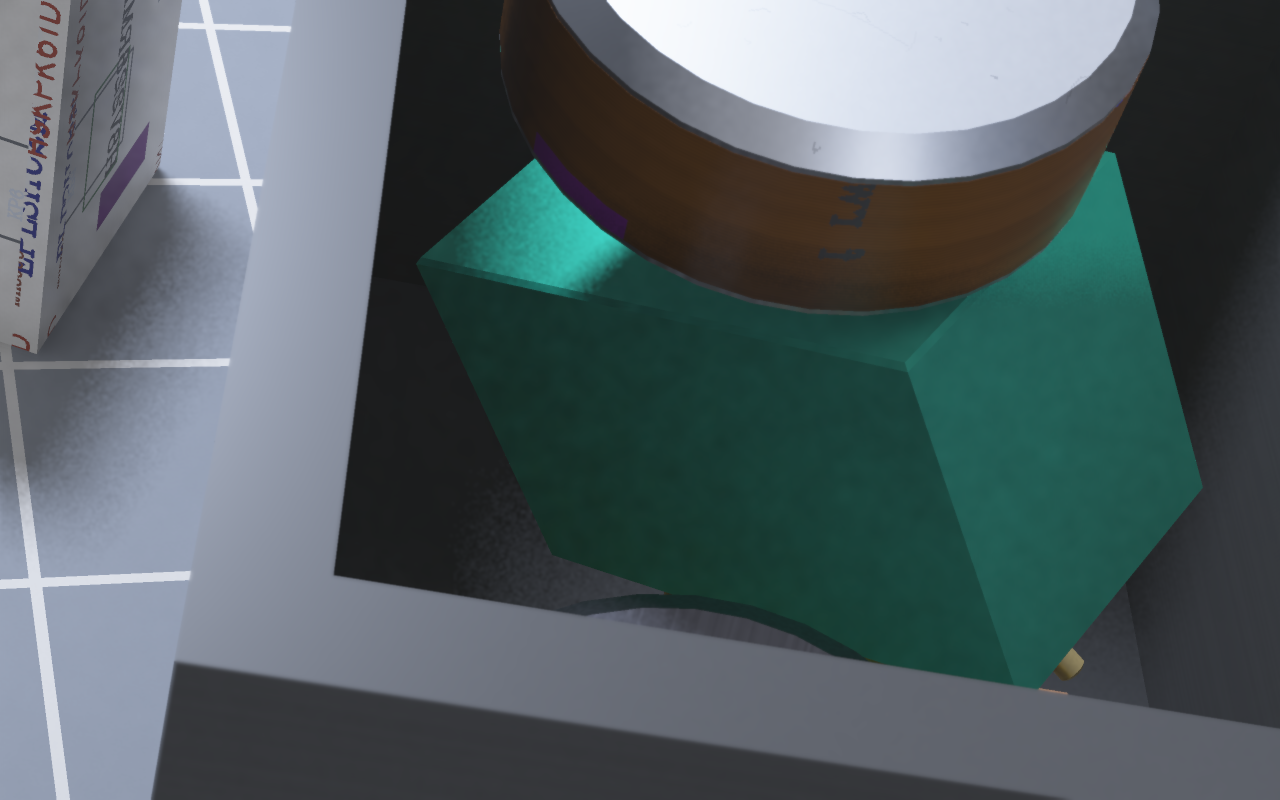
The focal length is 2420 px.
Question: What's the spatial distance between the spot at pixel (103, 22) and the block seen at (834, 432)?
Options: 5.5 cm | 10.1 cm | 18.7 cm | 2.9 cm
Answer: 18.7 cm

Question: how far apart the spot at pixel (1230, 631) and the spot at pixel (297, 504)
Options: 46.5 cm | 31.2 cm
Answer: 31.2 cm

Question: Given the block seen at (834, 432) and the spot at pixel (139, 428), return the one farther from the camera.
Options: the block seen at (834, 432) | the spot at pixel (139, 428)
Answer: the spot at pixel (139, 428)

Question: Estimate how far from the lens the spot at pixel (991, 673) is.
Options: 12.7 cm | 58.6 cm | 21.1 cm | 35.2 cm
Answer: 35.2 cm

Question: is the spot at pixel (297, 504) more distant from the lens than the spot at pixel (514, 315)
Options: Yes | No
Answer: No

